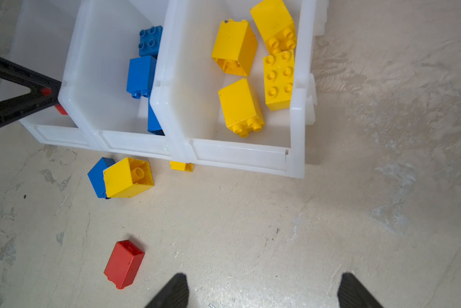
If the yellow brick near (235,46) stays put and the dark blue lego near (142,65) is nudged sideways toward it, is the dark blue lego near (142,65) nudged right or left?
right
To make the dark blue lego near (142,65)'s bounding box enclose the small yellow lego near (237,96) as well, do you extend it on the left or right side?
right
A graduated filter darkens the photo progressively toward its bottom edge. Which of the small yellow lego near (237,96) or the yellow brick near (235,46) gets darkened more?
the small yellow lego
